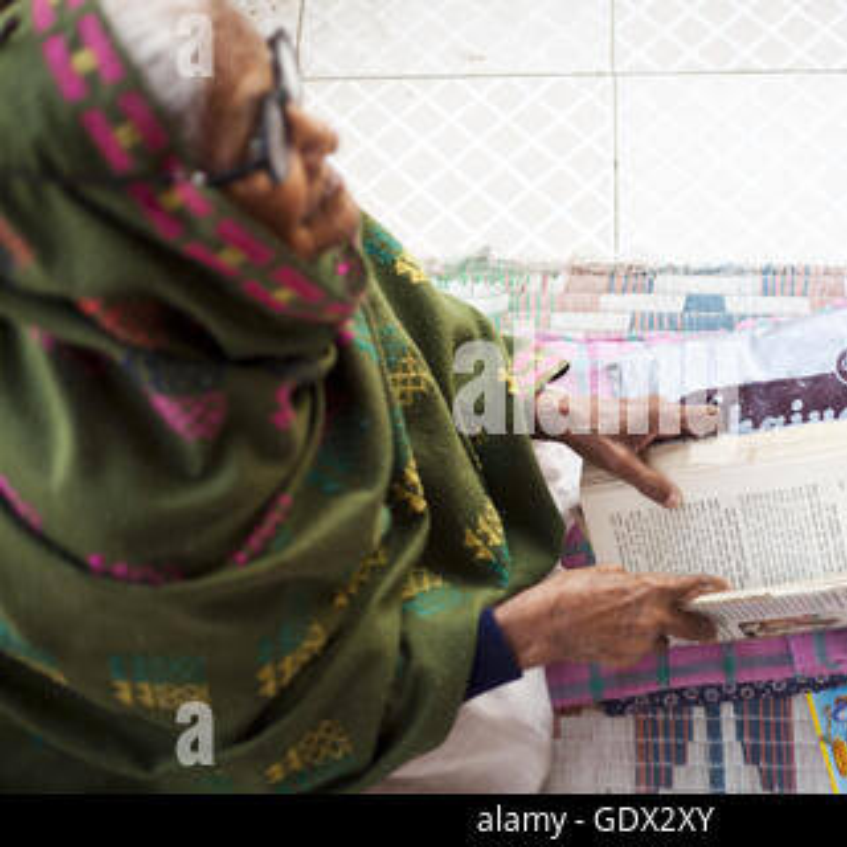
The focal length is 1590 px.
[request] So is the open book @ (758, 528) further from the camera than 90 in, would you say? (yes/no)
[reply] No
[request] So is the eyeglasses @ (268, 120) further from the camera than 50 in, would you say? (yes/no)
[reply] No
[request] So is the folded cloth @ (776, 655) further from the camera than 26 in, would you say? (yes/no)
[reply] Yes
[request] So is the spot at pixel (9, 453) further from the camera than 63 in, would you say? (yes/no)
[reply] No
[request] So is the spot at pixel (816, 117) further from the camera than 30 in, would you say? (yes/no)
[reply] Yes
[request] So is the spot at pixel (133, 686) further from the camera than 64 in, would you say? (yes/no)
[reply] No
